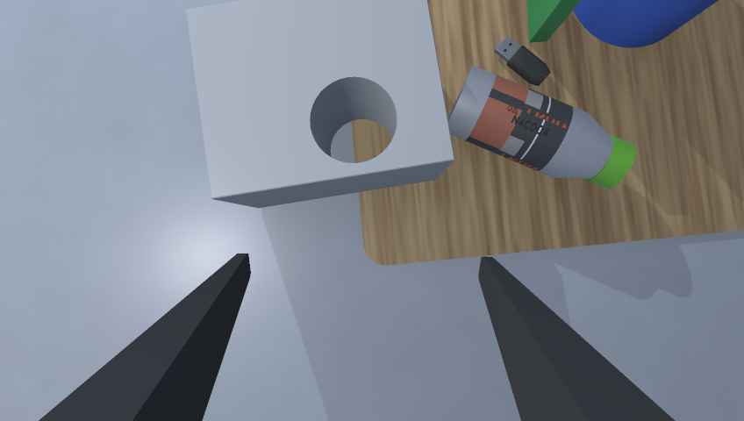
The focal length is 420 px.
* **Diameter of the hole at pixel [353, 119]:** 4.3 centimetres
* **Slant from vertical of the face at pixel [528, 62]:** 89°
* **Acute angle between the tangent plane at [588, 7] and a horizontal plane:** 90°
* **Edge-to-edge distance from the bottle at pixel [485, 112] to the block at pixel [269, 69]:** 0.7 centimetres
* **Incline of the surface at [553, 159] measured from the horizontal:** 49°
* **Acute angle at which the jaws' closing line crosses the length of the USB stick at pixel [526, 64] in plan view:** 40°
